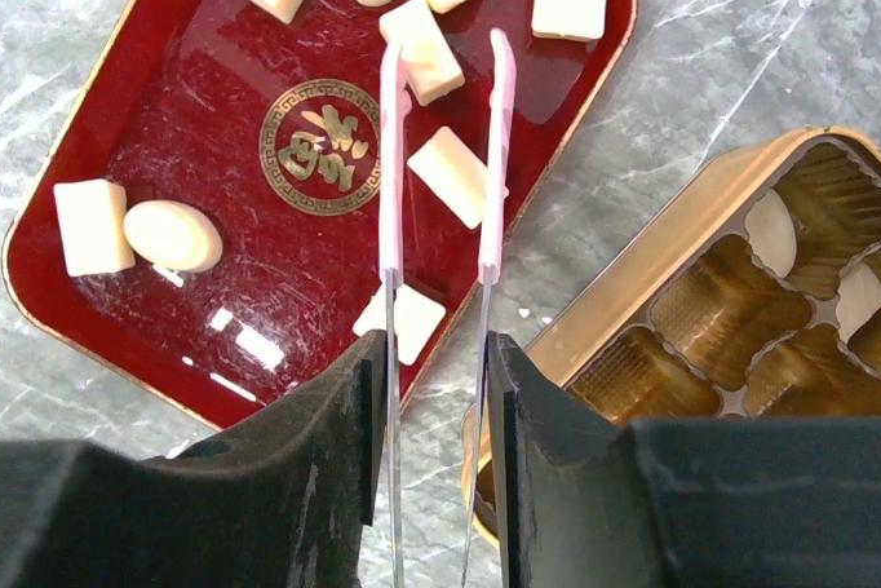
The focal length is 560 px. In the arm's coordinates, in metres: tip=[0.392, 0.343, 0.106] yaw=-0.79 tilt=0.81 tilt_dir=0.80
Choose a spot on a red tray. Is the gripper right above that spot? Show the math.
Red tray: at (212, 80)
Going straight down, the gripper lands at: (451, 311)
Error right in the picture ≈ -0.098 m
Error up in the picture ≈ 0.093 m
Picture right, in the arm's axes = (cos(yaw), sin(yaw)) = (cos(-0.79), sin(-0.79)) = (0.704, -0.710)
Picture up, in the arm's axes = (-sin(yaw), cos(yaw)) = (0.710, 0.704)
Move = error right × picture right + error up × picture up = -0.098 × (0.704, -0.710) + 0.093 × (0.710, 0.704) = (-0.003, 0.135) m
New position = tip + move = (0.392, 0.343) + (-0.003, 0.135) = (0.389, 0.478) m
Distance to move = √((-0.003)² + 0.135²) = 0.135 m
Lined up (within 0.02 m)? 0.135 ≥ 0.02, so no
